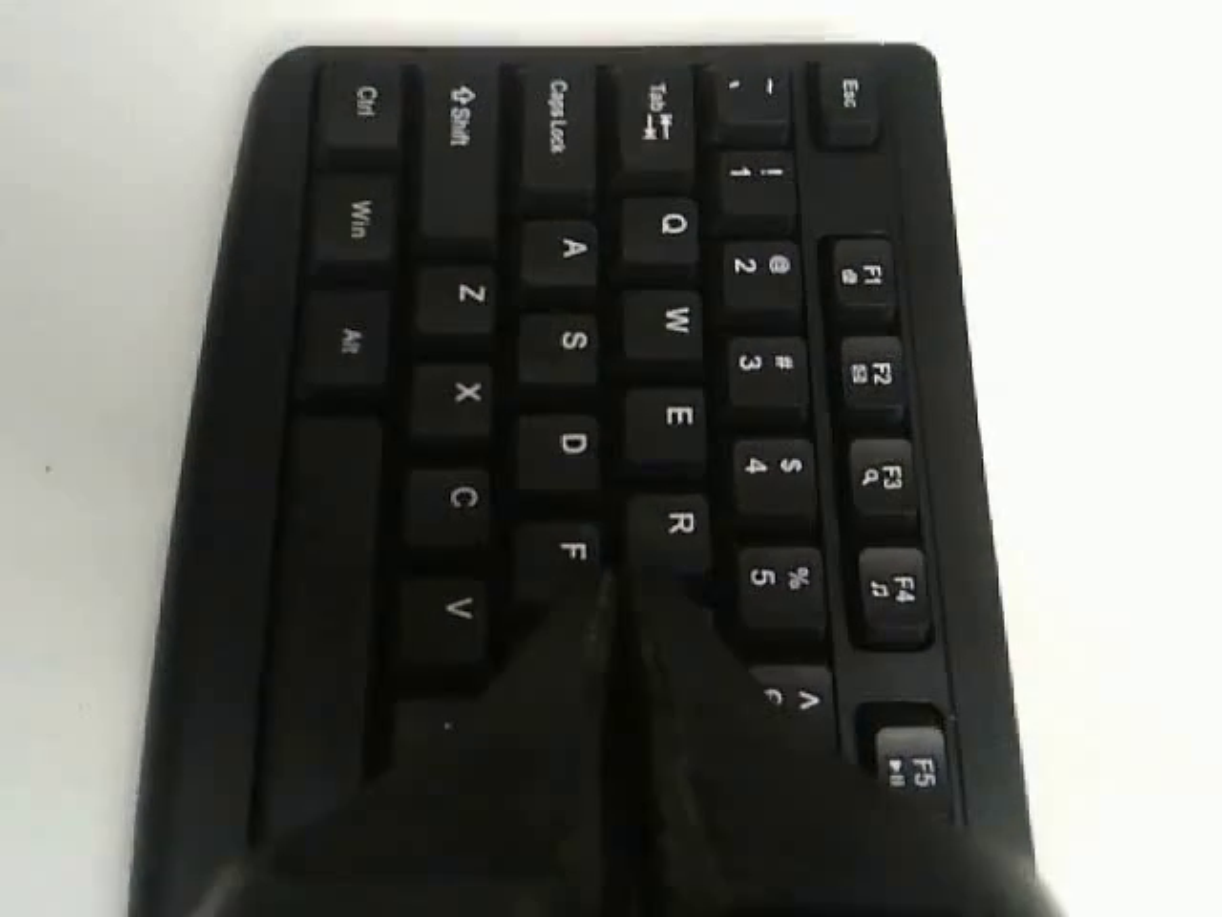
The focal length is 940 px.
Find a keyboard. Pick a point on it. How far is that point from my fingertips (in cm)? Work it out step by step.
Where the fingertips would meet: pixel (622, 684), depth ≈ 12.0 cm
Keyboard: pixel (566, 314), depth ≈ 17.4 cm
Ahead = object depth - fingertip depth = 17.4 - 12.0 = 5.4 cm
Right of the fingertips ≈ -1.0 cm
Down from the fingertips ≈ -5.3 cm
Distance = √(ahead² + right² + down²) = √(5.4² + (-1.0)² + (-5.3)²) = 7.6 cm
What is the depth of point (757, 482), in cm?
16.5
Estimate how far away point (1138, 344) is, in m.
0.20
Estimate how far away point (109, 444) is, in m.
0.18
